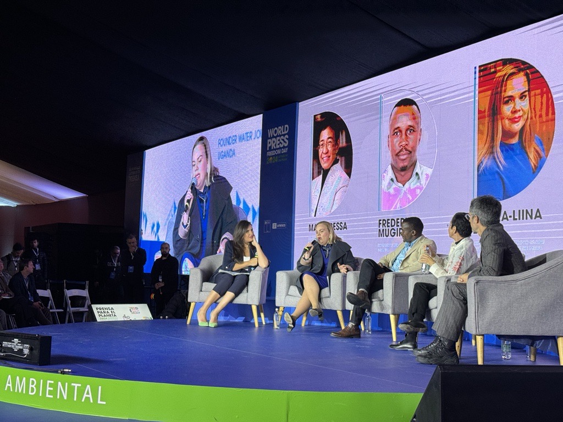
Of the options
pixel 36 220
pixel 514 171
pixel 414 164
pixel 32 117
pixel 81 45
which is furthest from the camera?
pixel 36 220

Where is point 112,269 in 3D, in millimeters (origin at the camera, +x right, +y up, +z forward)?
(-2855, -989, 10117)

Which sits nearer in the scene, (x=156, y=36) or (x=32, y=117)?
(x=156, y=36)

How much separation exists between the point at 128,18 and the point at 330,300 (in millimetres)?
3953

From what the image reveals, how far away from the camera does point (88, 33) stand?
7484 mm

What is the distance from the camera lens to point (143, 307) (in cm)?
731

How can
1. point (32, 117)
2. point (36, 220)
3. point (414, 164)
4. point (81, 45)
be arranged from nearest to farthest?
point (414, 164) < point (81, 45) < point (32, 117) < point (36, 220)

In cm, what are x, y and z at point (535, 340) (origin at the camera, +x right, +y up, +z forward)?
(153, -78, 361)

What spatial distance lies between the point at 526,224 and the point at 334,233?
2003mm

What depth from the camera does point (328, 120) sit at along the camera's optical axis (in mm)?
7305

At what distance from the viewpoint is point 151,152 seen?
11.2m

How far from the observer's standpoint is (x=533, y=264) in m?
4.08

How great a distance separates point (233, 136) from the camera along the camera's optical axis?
904 centimetres

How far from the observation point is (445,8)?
5.33 m

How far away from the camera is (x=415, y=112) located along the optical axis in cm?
621

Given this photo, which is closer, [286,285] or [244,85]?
[286,285]

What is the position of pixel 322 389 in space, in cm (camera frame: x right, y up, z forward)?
(18, -80, 270)

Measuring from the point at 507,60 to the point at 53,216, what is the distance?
600 inches

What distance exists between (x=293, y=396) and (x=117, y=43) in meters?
6.20

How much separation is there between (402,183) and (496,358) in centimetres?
252

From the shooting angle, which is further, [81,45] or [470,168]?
[81,45]

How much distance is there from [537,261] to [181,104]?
6.22m

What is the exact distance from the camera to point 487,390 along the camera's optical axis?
1.43 meters
